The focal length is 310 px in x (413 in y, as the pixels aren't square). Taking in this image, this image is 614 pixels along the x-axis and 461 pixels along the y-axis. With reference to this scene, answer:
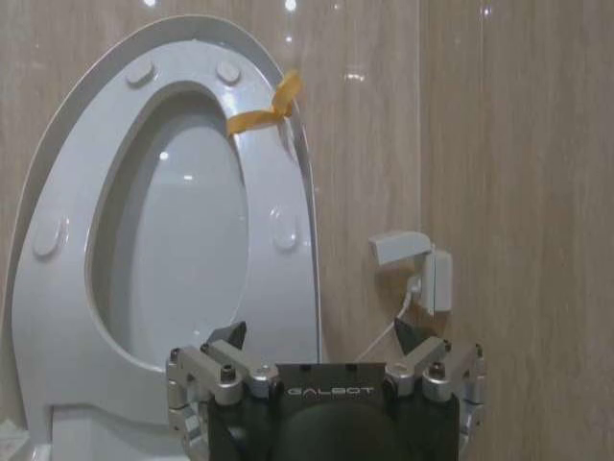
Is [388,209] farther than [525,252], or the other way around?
[388,209]

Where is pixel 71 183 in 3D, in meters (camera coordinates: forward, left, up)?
(0.403, 0.315, 0.045)

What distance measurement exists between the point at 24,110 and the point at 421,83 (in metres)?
0.907

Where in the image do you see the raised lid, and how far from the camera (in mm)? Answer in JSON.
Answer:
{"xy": [183, 230], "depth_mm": 457}

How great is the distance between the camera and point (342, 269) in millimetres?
701

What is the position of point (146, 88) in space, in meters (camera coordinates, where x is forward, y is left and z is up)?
(0.449, 0.240, 0.154)

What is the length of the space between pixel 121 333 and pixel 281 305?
225 mm

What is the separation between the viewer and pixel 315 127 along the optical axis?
72.3 cm

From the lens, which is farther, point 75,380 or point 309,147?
point 309,147

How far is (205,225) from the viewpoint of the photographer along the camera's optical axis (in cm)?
45.9

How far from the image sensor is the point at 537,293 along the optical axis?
0.385 m

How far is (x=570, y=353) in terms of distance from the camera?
1.103 ft

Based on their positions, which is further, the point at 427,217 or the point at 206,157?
the point at 427,217

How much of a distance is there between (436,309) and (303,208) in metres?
0.375

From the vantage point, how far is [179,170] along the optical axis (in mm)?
469

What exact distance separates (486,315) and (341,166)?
376mm

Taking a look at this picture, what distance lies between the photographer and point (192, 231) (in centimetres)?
45.7

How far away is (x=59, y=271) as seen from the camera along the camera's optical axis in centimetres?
37.3
